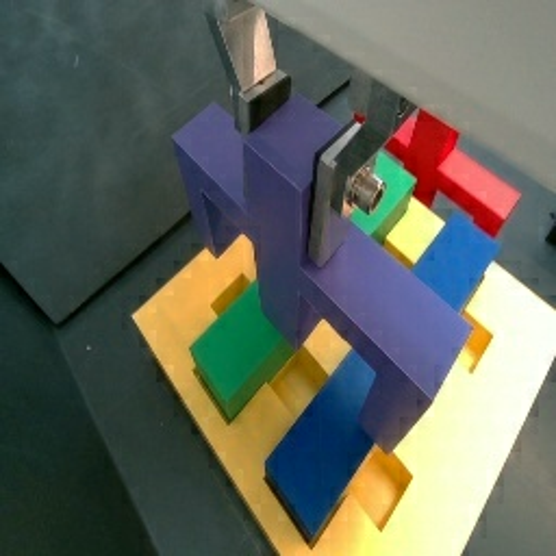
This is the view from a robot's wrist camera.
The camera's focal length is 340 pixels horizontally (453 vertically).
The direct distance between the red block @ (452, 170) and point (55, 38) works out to 36 centimeters.
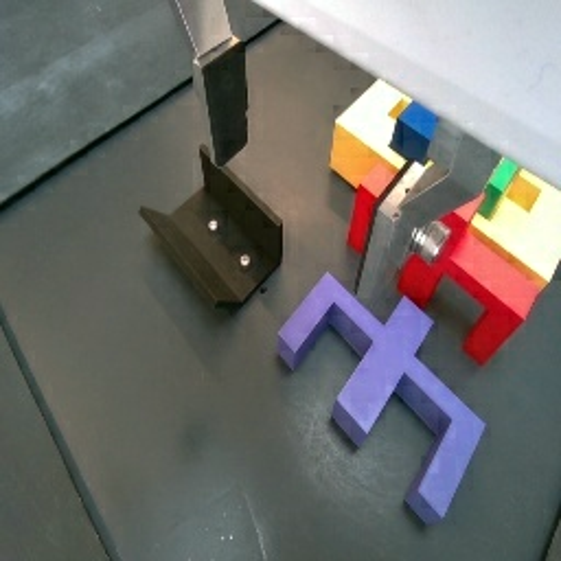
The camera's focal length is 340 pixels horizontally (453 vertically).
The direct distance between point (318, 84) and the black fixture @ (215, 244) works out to 26 centimeters.
